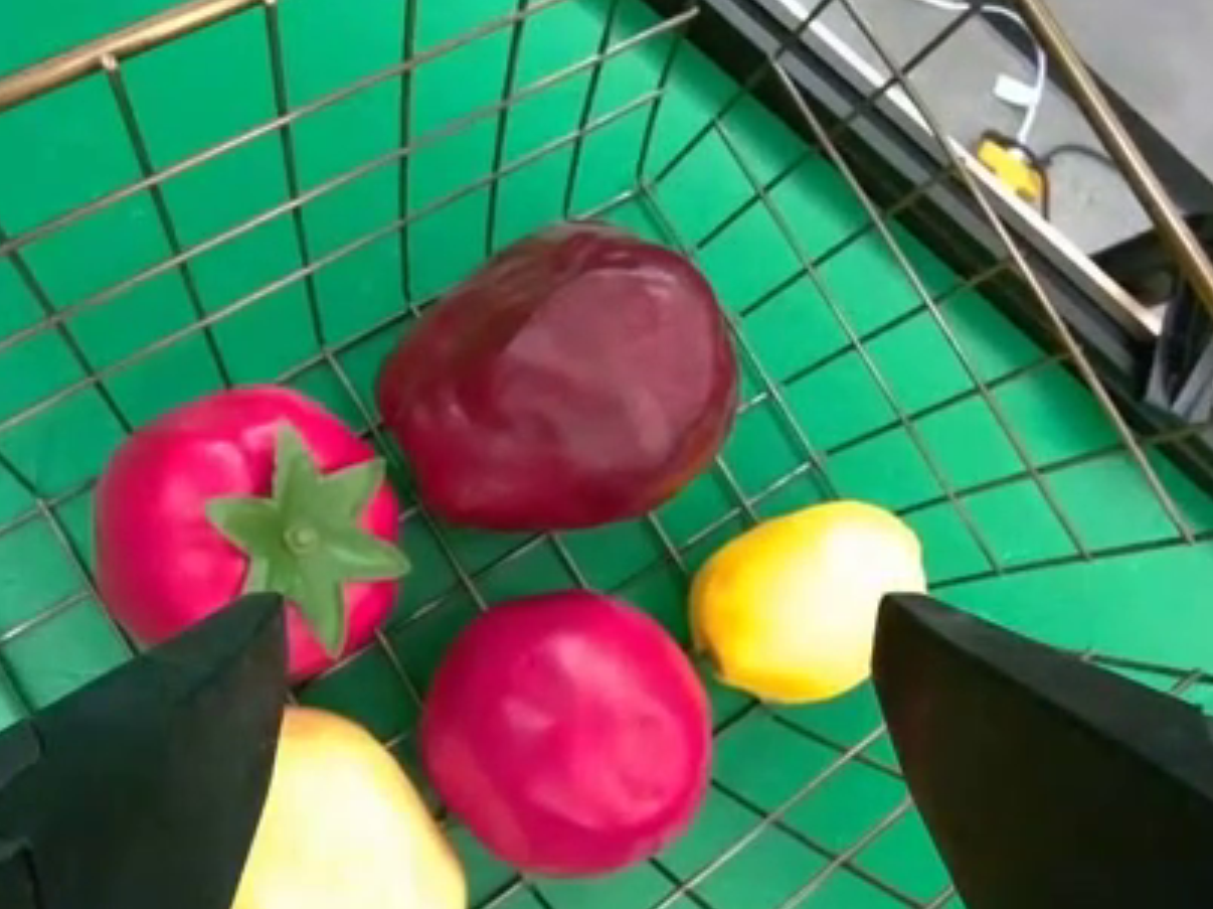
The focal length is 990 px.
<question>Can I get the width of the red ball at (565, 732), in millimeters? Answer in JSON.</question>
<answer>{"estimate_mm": 65}</answer>
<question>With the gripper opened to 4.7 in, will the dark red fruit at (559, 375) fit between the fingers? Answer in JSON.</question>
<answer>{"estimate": true}</answer>
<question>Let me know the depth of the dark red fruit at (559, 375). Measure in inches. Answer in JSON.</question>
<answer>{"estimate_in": 8.7}</answer>
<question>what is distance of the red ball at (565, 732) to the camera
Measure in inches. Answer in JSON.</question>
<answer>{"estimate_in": 8.6}</answer>
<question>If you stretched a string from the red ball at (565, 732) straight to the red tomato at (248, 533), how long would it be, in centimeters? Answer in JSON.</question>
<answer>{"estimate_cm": 8.2}</answer>
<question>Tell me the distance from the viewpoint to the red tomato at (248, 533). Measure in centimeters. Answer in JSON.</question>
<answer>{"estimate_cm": 20.2}</answer>
